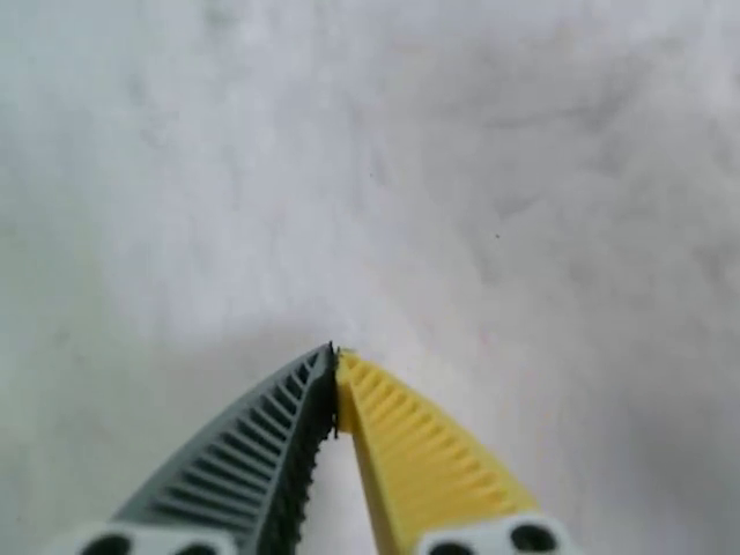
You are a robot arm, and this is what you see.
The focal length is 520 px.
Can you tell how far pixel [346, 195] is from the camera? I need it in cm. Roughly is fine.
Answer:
15 centimeters
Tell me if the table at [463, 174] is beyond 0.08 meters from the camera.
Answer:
yes
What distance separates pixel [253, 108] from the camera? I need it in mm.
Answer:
158 millimeters
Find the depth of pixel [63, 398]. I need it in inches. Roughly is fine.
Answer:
6 inches
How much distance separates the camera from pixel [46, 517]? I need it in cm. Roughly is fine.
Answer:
14 centimeters
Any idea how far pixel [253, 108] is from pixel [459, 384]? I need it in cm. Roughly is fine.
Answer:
10 centimeters
